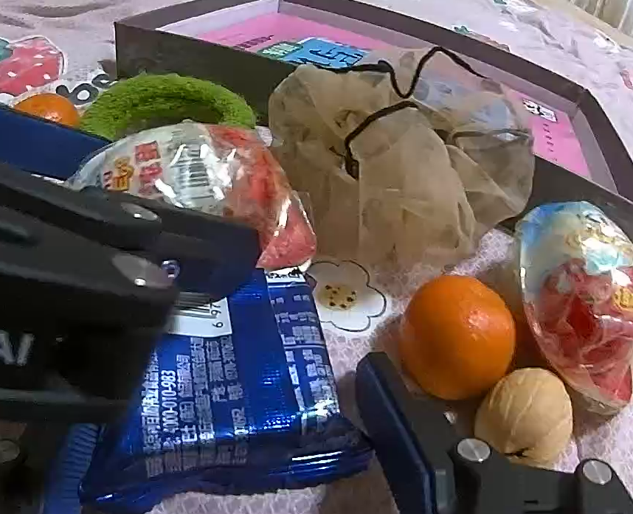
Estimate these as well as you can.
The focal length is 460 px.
- How far is the spot at pixel 519,355 from me, looking through this camera? Tell me briefly.
- Looks like 0.132m.
- What depth does the camera see the spot at pixel 272,12 at? Answer in a sentence.
- It's about 0.383m away.
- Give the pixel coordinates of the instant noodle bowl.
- I can't answer that: there isn't an instant noodle bowl in the photo.
